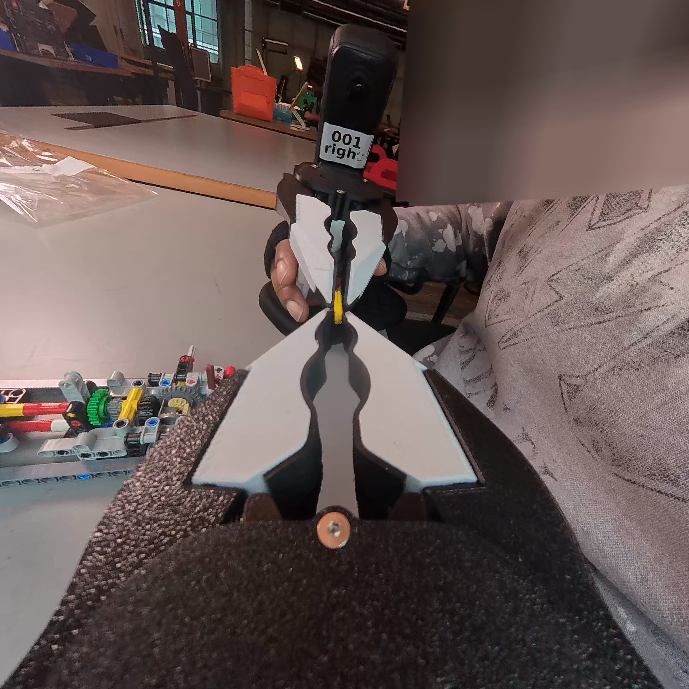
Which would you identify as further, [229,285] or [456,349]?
[229,285]

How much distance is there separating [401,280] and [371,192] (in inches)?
6.86

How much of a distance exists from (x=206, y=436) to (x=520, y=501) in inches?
2.90

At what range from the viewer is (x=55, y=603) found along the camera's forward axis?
0.13 metres

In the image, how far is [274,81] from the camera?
217.7 cm

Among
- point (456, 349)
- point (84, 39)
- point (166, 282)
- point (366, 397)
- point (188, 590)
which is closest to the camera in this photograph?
point (188, 590)

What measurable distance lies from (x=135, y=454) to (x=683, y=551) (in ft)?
0.86

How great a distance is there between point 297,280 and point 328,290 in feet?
0.22

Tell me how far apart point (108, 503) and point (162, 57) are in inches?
210.24

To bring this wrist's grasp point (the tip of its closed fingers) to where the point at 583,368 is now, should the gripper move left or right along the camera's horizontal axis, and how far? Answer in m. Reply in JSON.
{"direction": "right", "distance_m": 0.127}

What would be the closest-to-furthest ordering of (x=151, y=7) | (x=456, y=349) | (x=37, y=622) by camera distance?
(x=37, y=622)
(x=456, y=349)
(x=151, y=7)

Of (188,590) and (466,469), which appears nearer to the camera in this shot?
(188,590)

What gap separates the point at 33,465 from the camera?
16.0 centimetres

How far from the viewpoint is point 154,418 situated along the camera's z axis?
179mm

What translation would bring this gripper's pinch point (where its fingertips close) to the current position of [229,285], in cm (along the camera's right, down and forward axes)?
(-14.3, -6.0, 20.9)

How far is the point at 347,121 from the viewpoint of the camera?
21.6 centimetres

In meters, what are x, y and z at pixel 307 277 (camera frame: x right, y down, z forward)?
(-0.021, -0.039, 0.168)

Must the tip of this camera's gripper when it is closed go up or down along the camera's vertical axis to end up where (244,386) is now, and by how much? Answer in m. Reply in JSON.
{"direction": "down", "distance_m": 0.027}

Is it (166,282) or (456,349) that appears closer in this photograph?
(456,349)

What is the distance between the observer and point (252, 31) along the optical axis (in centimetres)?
454.9

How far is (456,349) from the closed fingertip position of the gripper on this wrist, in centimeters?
14.4

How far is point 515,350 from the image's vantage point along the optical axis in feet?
0.63

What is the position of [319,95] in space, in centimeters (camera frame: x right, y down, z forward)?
(-32.8, -323.0, 374.7)

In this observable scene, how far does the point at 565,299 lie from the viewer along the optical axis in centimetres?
17.6

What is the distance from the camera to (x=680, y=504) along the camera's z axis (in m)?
0.11

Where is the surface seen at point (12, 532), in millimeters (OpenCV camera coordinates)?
(-167, 94, 145)

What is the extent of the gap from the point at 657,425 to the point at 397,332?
11.64 inches
